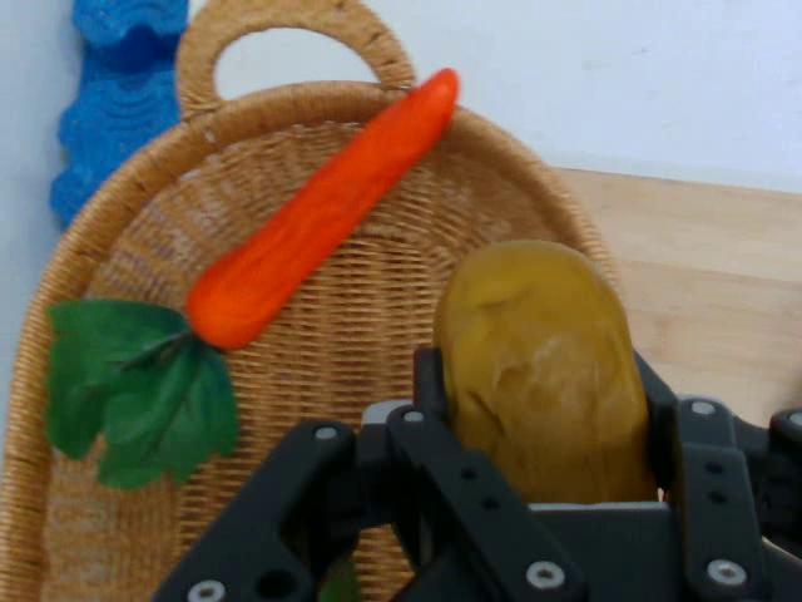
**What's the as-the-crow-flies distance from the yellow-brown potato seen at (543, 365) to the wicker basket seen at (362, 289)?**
approximately 232mm

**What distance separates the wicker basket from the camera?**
approximately 382mm

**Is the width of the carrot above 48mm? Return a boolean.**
false

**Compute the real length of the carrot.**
approximately 169mm

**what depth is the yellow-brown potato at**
approximately 156mm

